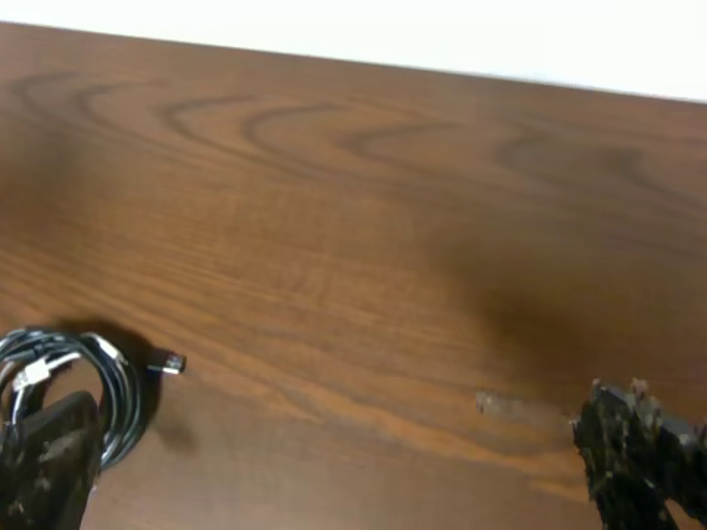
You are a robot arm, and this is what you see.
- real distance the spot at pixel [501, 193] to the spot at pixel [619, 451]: 0.345 meters
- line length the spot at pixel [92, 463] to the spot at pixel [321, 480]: 0.257 meters
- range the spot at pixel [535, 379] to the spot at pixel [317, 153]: 0.264 meters
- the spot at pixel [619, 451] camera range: 0.083 meters
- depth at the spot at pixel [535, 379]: 0.339 meters
